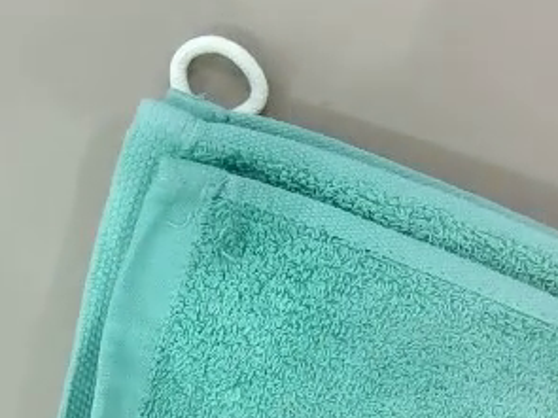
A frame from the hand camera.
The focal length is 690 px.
Input: 120 millimetres: is point (x=513, y=31) farther than that from the camera? (yes/no)
Output: yes
Input: distance from camera to the green towel near (x=341, y=409)? No need to be exact. Write numbers in words.
Output: two hundred eight millimetres
Input: If I'm looking through this camera, how far away is point (x=297, y=267)? No need to be exact. Write numbers in words.
Output: one hundred ninety-seven millimetres
Input: Based on this photo, what's the distance between point (x=545, y=171) and the green towel near (x=341, y=409)? No need to be exact. Write numbers in words.
Output: ninety-seven millimetres
